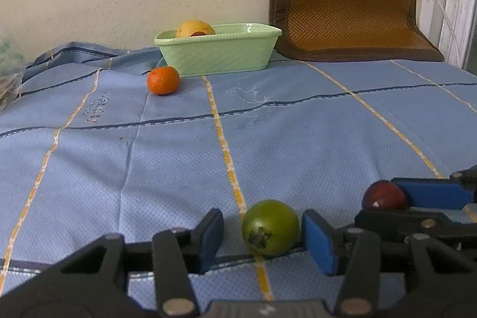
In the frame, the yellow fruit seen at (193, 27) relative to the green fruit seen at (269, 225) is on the left.
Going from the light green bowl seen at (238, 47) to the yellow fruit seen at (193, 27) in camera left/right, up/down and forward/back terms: 7.4 cm to the left, 5.4 cm up and 5.3 cm forward.
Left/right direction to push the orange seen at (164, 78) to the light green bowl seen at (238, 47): right.
